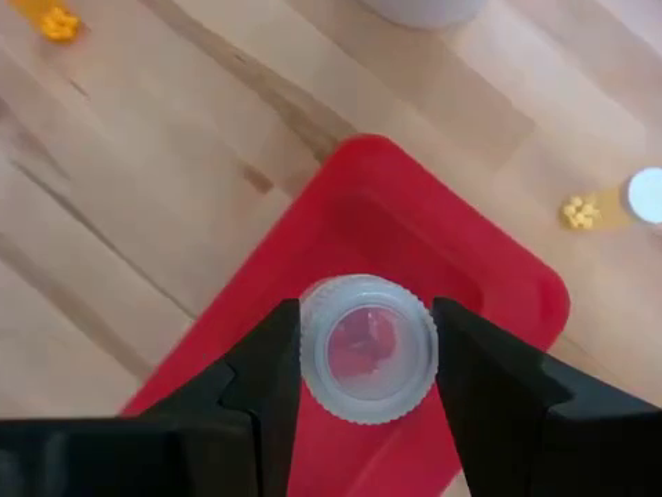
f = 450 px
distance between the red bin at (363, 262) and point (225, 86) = 129 mm.
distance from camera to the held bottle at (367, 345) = 95 mm.
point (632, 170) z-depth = 261 mm.
